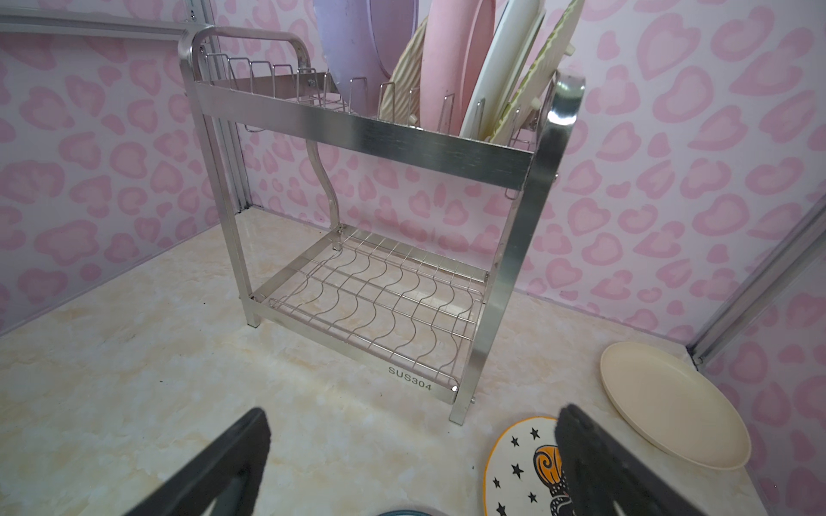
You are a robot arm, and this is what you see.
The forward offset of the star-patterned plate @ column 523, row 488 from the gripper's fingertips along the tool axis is 0.137 metres.
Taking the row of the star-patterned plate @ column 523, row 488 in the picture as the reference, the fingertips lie above it.
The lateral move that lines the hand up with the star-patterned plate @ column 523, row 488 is 0.142 metres right.
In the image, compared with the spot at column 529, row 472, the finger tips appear higher.
